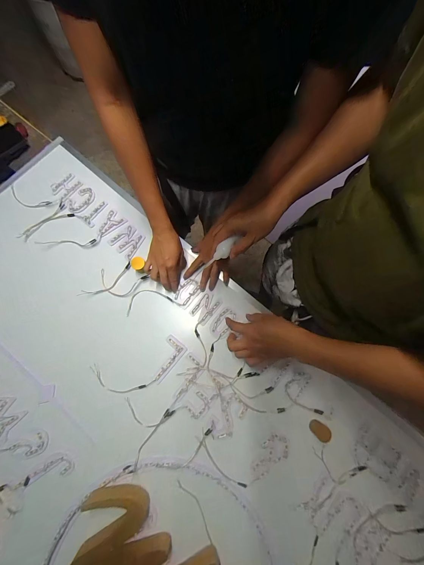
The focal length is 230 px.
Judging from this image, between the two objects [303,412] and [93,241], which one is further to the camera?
[93,241]

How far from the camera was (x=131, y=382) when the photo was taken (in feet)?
1.820

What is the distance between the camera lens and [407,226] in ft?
0.825

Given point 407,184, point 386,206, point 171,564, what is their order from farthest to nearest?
point 171,564 > point 386,206 > point 407,184

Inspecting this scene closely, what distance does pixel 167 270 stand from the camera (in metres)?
0.546

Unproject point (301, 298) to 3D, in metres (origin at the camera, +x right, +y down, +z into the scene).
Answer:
(0.219, 0.040, 0.557)

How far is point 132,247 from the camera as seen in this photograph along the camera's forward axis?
62.1 centimetres

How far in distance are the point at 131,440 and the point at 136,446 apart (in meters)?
0.017

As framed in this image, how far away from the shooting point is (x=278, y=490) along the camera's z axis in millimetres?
508

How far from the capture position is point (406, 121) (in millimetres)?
222

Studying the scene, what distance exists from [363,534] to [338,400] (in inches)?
10.60

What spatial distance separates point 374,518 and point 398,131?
0.736m

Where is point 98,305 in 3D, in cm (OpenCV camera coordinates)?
(-29.4, 5.9, 59.5)

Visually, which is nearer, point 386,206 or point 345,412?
point 386,206

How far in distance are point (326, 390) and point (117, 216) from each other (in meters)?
0.699

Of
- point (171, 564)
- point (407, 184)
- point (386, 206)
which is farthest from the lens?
point (171, 564)

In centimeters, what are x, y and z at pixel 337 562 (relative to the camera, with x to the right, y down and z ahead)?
(26.4, 58.8, 48.0)

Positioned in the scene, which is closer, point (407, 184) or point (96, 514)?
point (407, 184)

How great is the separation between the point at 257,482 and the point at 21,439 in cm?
54.6

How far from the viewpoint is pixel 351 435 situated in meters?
0.533

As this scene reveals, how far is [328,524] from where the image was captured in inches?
19.53

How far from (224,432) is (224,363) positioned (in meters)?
0.153

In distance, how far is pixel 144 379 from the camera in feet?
1.828
